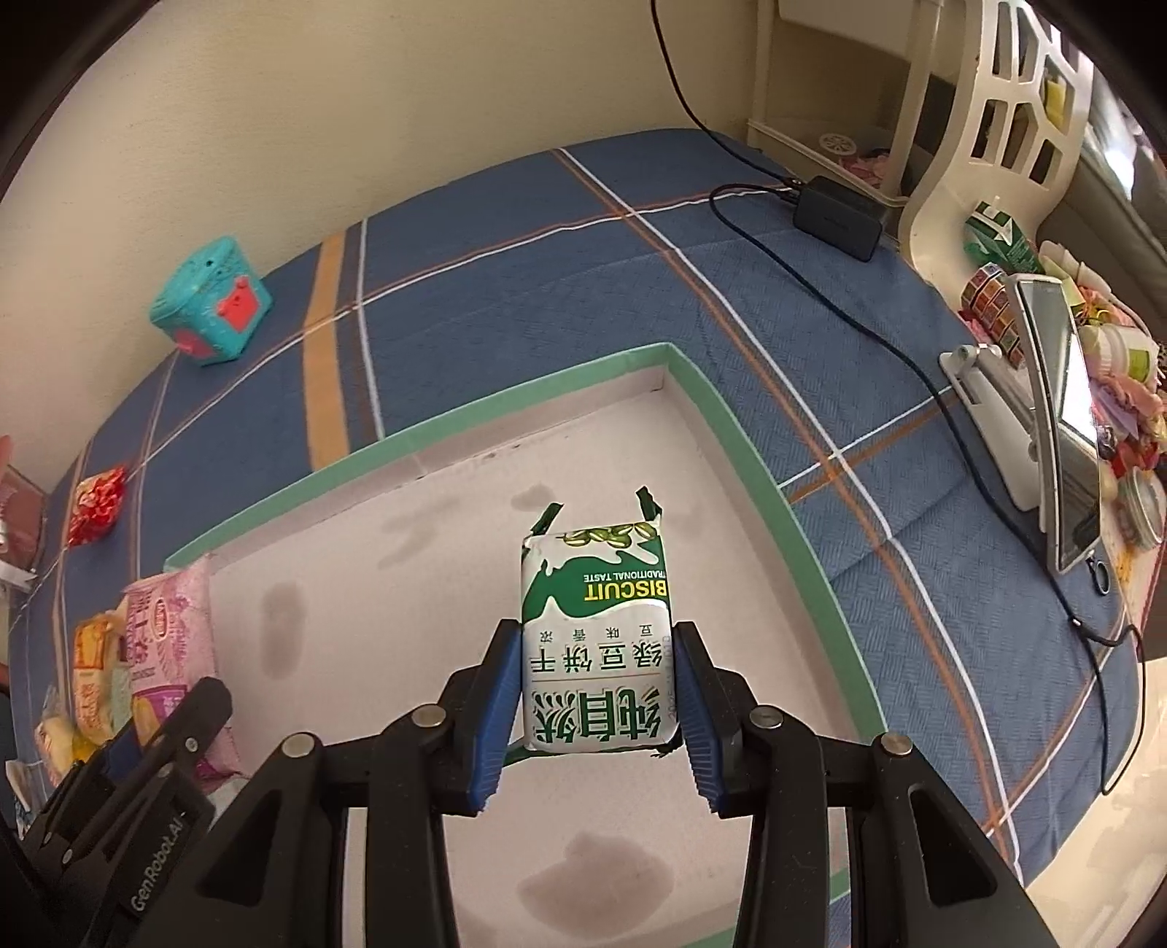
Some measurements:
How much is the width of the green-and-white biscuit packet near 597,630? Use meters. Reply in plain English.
0.036 m wide.
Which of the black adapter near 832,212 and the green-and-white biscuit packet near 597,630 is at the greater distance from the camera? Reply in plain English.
The farther one is the black adapter.
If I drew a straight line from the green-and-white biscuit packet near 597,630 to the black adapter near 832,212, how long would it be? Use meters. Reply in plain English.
Estimated: 0.317 m.
